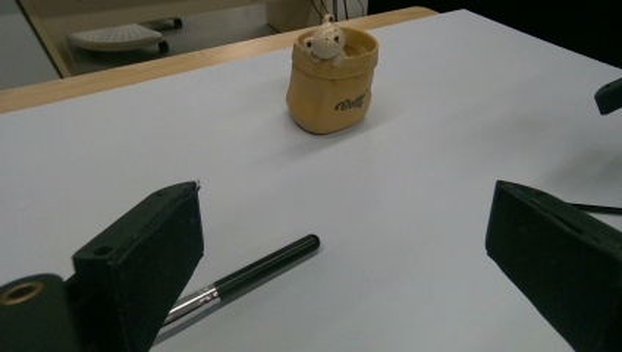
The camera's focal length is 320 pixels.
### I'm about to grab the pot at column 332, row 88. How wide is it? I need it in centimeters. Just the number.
7.6

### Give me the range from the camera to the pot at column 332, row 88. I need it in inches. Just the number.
10.9

